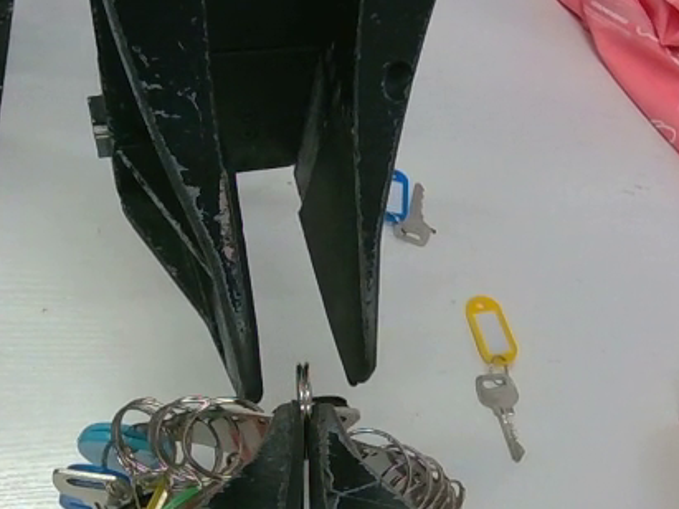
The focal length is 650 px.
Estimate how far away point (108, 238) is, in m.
0.36
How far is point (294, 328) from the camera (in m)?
0.36
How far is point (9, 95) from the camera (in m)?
0.39
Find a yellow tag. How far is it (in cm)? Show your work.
Location: (479, 306)
Edge pixels: (476, 295), (505, 366)
Size in pixels = √((505 - 476)² + (366 - 295)²) = 77 px
Real size ≈ 4.9 cm
Depth = focal length · real size / size in pixels = 650 · 4.9 / 77 = 41.4 cm
